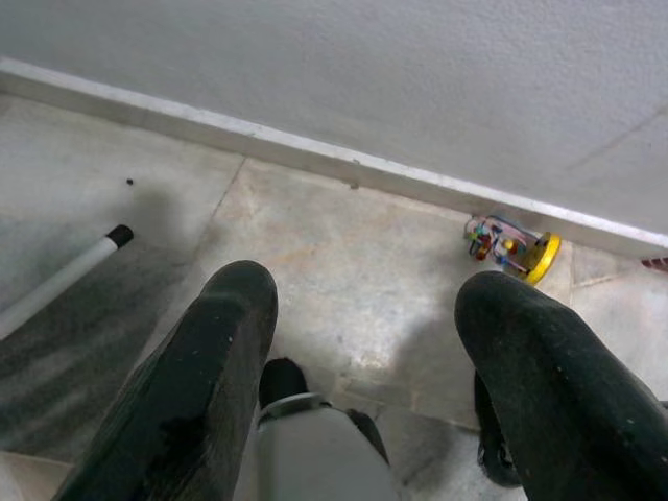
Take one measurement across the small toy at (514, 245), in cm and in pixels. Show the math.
True size ≈ 13.8 cm
Endpoints: (466, 224), (551, 262)
Size in the image = √((551 − 466)² + (262 − 224)²) = 93 px
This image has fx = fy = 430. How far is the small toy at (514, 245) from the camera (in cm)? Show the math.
Depth = focal length × true size / size in the image = 430 × 13.8 / 93 = 63.8 cm
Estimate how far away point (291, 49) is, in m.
0.398
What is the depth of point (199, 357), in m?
0.062
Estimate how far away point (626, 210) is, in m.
0.563
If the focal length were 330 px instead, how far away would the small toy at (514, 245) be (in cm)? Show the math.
Depth = focal length × true size / size in the image = 330 × 13.8 / 93 = 49.0 cm
